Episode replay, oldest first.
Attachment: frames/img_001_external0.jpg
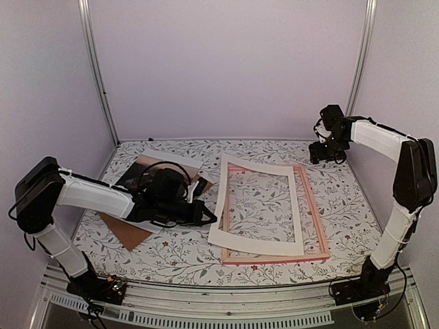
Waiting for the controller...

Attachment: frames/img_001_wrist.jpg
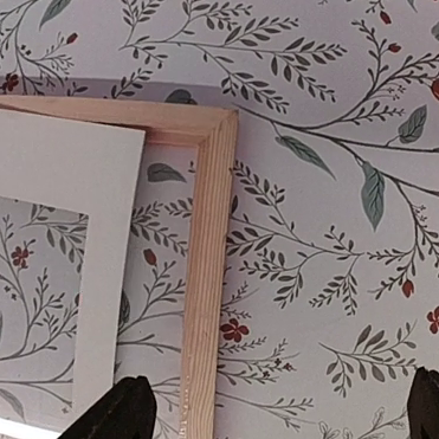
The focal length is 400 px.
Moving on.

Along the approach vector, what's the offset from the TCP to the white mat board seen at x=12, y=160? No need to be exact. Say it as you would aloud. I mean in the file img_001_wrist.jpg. Six inches
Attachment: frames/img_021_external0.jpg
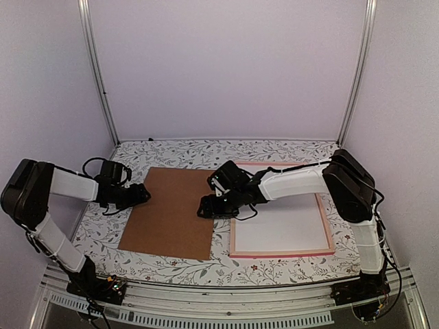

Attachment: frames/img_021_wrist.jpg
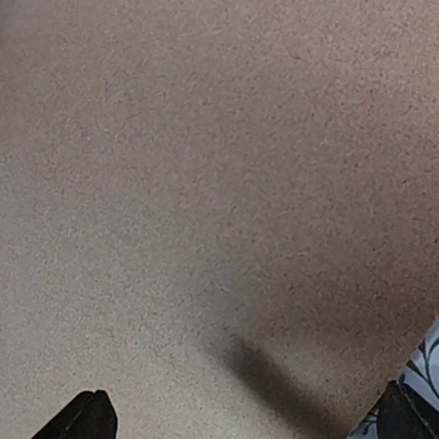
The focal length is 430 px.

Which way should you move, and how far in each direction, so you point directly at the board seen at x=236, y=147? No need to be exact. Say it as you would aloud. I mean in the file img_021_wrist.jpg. Zero inches to the left, two inches up
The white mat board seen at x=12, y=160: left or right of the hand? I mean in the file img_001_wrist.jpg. Left
